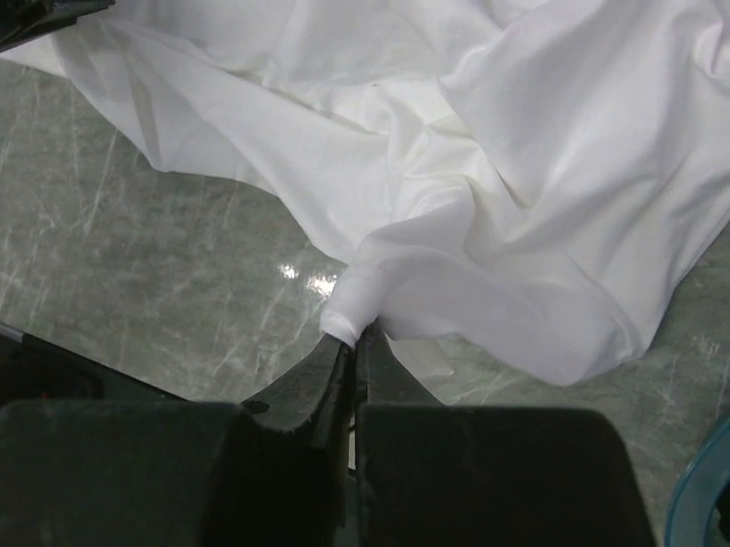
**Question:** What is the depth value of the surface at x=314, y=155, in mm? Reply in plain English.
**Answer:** The surface at x=314, y=155 is at a depth of 297 mm.

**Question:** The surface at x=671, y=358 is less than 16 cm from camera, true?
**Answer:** No

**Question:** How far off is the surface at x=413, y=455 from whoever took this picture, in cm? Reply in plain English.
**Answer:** The camera sees the surface at x=413, y=455 at a depth of 3.1 cm.

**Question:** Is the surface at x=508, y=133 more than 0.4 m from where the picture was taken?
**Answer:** No

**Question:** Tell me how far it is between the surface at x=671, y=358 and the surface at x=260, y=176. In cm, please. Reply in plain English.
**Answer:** The vector from the surface at x=671, y=358 to the surface at x=260, y=176 has a length of 28.0 cm.

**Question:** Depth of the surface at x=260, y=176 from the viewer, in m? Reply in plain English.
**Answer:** Along the camera's viewing axis, the surface at x=260, y=176 is 0.322 m out.

